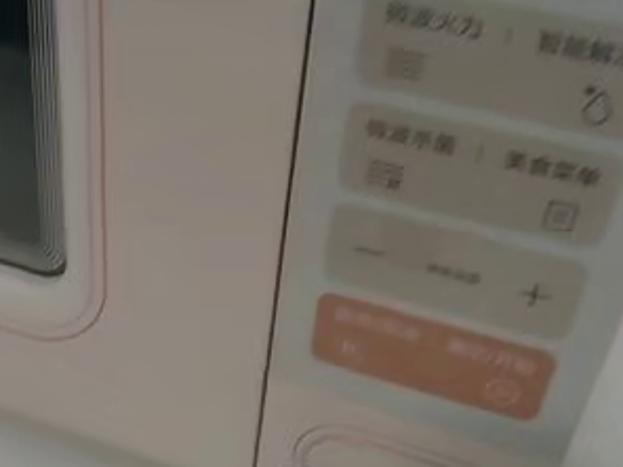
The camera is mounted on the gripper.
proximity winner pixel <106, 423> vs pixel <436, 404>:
pixel <436, 404>
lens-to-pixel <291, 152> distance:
192 mm
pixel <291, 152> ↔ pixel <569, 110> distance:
61 mm
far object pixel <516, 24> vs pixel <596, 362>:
pixel <596, 362>
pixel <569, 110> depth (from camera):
169 mm
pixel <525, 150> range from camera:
176 mm
